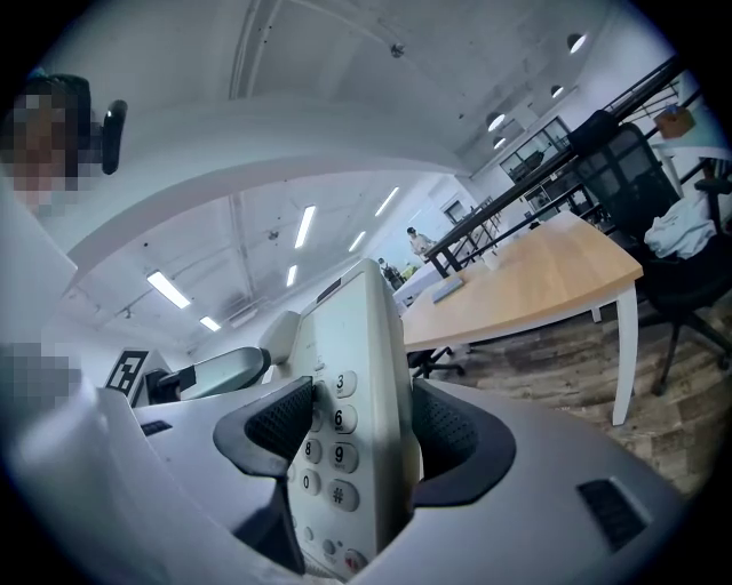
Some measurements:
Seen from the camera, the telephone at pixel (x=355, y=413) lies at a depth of 0.08 m.
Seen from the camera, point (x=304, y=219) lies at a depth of 3.06 m.
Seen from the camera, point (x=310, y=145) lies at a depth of 1.13 m.
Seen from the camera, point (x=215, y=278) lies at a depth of 3.27 m.
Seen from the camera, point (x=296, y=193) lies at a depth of 3.25 m.
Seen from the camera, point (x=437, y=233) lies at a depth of 5.36 m.
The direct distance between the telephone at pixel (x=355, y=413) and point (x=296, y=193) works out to 4.09 m.
